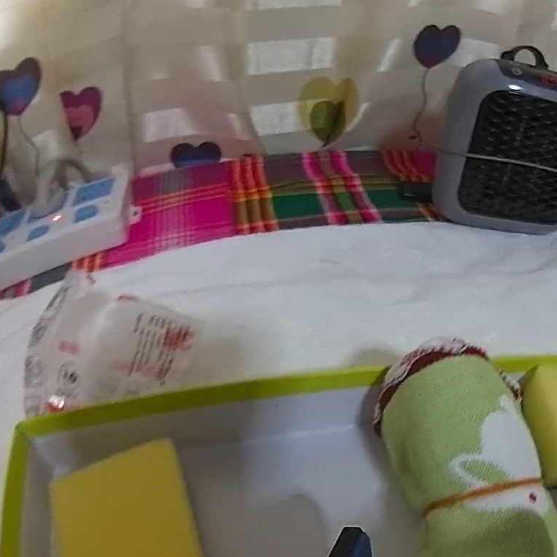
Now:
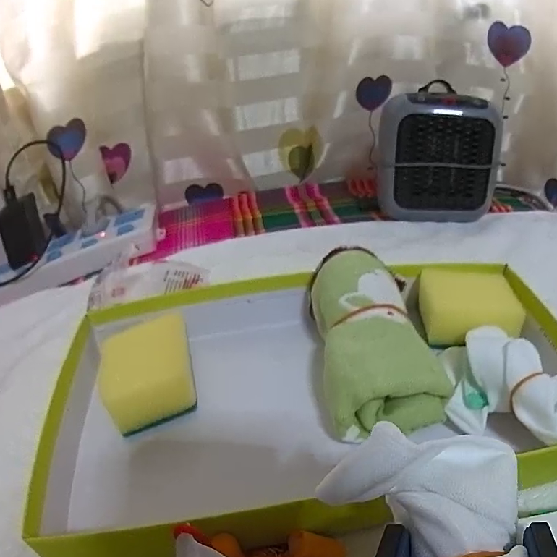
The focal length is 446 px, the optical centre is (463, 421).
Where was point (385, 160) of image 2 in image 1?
[452, 145]
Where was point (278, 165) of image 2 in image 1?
[296, 123]
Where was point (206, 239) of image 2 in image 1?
[196, 230]
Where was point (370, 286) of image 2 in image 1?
[498, 441]
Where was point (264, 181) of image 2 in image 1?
[275, 143]
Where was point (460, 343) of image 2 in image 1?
out of view
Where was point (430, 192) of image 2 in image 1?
[506, 197]
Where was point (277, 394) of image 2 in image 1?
out of view
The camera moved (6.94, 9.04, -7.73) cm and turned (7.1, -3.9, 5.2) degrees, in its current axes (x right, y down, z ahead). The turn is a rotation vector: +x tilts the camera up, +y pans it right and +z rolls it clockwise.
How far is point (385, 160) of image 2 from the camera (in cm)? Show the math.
Same point in image 1: (452, 145)
Lens distortion: too large to triangulate
Depth by eye ≈ 36.2 cm
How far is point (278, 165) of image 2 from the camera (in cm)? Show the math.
Same point in image 1: (296, 123)
Lens distortion: too large to triangulate
Depth by eye ≈ 42.6 cm
